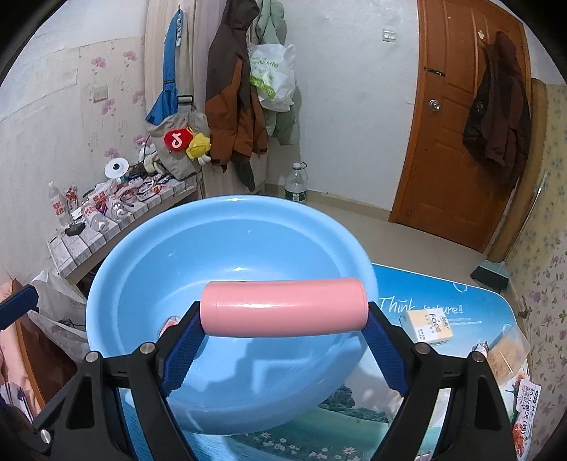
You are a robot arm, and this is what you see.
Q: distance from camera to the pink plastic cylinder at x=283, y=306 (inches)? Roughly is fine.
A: 4 inches.
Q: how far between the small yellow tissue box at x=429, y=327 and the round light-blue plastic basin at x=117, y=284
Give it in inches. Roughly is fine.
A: 13 inches.
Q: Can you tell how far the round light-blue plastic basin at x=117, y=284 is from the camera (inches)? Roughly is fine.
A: 6 inches.
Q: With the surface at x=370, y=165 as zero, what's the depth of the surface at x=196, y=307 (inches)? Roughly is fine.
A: -48 inches.
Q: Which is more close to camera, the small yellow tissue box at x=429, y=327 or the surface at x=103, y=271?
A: The surface at x=103, y=271.
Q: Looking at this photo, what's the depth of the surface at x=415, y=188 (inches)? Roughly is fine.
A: 49 inches.
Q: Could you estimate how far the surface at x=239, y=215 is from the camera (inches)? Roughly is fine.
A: 11 inches.
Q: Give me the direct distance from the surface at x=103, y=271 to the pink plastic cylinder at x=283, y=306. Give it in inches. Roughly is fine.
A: 7 inches.
